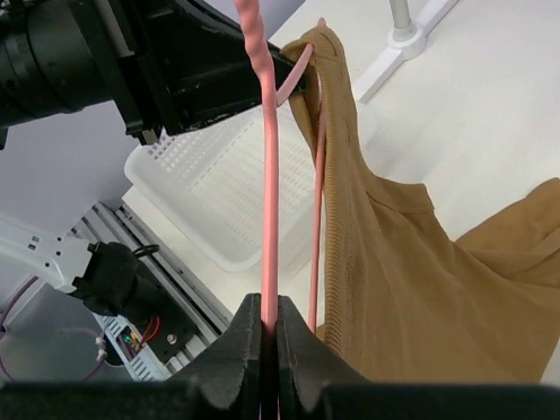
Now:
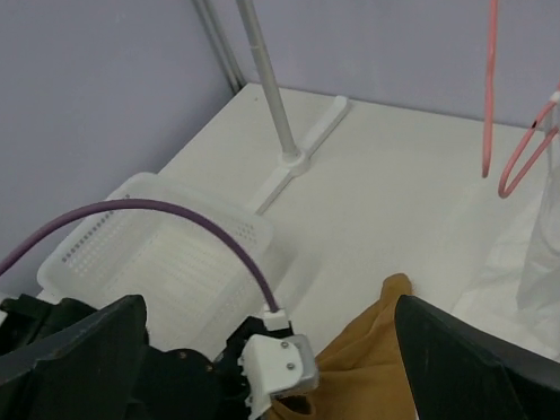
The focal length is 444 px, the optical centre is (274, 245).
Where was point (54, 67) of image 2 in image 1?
out of view
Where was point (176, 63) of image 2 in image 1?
out of view
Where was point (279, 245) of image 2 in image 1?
[383, 141]
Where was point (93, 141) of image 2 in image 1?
hidden
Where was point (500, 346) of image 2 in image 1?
on the gripper
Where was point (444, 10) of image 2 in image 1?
out of view
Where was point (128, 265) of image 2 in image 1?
[215, 161]
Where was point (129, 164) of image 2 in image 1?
hidden
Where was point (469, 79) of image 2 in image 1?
out of view
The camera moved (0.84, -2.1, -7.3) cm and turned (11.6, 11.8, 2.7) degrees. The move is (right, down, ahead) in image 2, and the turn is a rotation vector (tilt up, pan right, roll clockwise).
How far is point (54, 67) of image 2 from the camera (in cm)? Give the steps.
In image 1: out of view, so can't triangulate
Estimated depth ≈ 77.8 cm
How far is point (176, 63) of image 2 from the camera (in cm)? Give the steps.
In image 1: out of view, so can't triangulate
Estimated depth ≈ 96.2 cm
